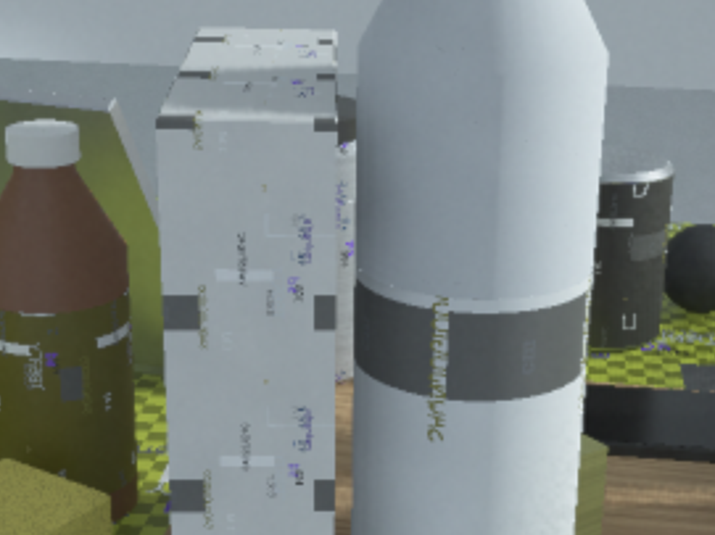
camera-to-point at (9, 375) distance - 0.64 metres
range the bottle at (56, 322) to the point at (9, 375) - 0.03 metres
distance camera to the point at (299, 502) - 0.52 metres
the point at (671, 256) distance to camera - 0.92 metres
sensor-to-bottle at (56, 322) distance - 0.63 metres
